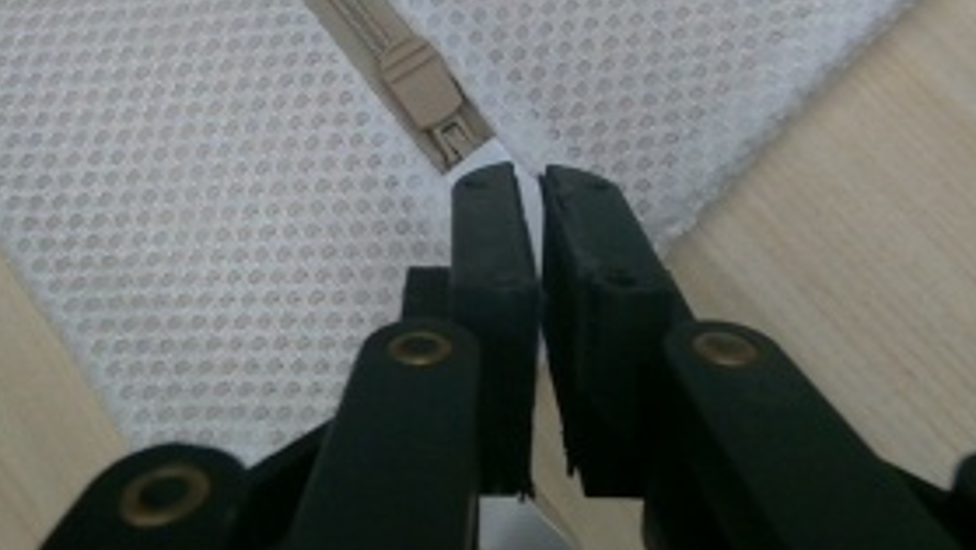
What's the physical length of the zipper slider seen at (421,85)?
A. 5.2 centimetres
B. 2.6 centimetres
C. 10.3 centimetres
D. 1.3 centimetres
B
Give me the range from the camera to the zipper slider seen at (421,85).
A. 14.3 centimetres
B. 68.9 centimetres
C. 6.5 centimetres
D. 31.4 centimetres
A
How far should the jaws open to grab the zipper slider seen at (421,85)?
1.0 centimetres
